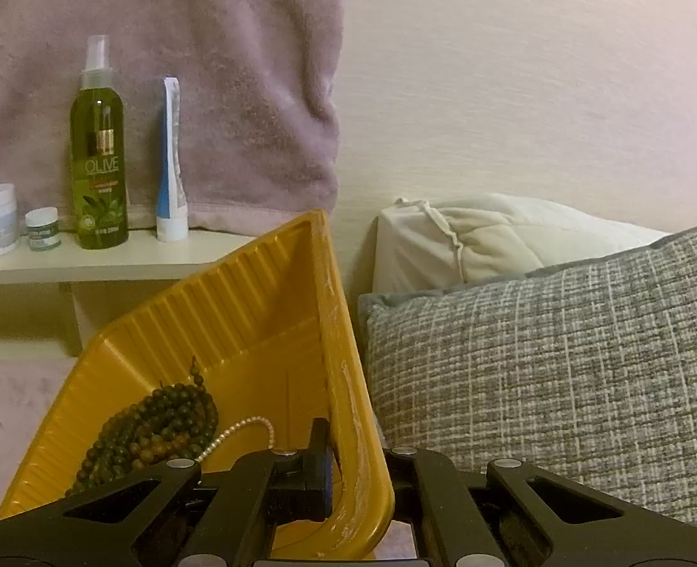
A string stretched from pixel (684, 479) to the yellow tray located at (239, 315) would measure 11.9 inches.
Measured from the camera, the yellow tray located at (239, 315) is 13.2 inches away.
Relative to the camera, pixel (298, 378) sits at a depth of 10.1 inches.
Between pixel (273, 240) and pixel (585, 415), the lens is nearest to pixel (585, 415).
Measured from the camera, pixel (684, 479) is 6.9 inches away.
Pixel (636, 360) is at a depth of 8.8 inches.
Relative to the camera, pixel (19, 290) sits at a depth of 16.3 inches.
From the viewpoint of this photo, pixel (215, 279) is 13.0 inches away.
